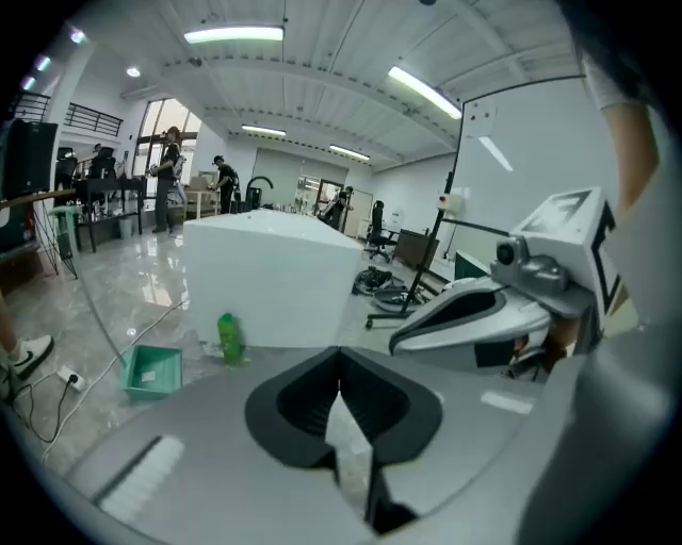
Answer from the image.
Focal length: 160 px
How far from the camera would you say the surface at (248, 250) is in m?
~0.52 metres
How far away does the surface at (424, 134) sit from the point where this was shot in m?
~2.35 metres
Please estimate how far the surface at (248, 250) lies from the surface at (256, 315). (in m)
~0.28 metres
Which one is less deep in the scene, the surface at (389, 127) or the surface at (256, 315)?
the surface at (256, 315)
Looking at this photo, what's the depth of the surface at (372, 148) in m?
~3.46 metres
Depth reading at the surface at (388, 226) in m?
~4.17 metres
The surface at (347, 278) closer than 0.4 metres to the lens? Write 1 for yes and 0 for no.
0
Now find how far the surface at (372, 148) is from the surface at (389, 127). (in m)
~1.01 metres
